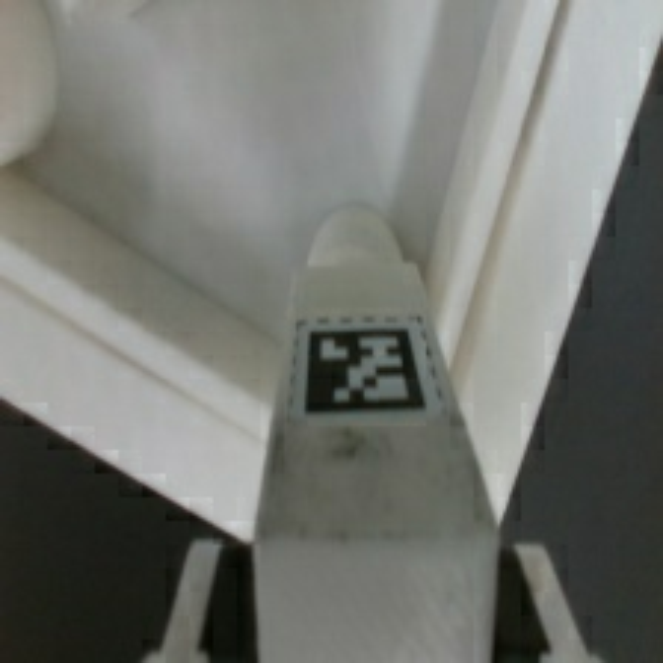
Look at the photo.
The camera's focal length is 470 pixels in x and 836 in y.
How far away does the surface at (155,569) sit from the point where this was shot (millimeters)? Number only.
Answer:
181
Work out how far the surface at (63,238) is from the camera's viewpoint. Report lengths in millimeters. Number only.
Answer:
138
What is the depth value of the surface at (398,223) (millimeters)? Number only.
Answer:
144
Which one is farther, camera-wise: the surface at (19,427) or the surface at (528,256)?
Answer:
surface at (19,427)
Can you see whether the surface at (335,306) or the surface at (303,54) is farther from the camera?
Answer:
surface at (303,54)
